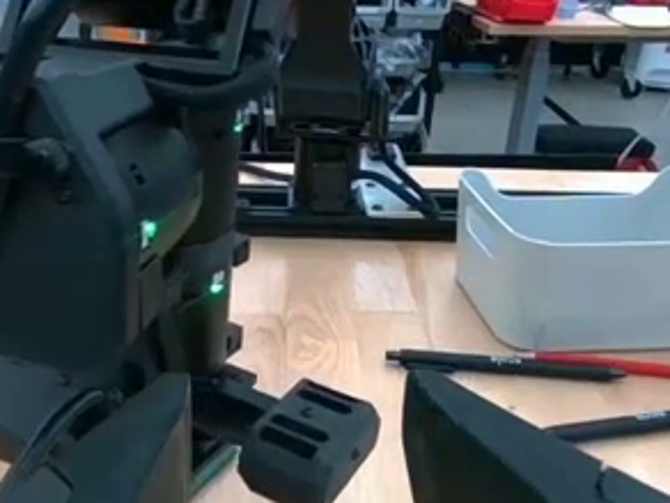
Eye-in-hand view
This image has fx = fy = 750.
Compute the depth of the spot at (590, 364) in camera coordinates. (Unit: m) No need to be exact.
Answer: 0.48 meters
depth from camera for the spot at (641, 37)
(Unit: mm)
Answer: 2145 millimeters
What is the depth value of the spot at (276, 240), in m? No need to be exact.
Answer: 0.63 meters
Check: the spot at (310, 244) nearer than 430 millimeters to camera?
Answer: no
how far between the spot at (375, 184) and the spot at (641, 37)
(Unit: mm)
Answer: 1723 millimeters
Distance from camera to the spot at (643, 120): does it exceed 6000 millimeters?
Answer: no
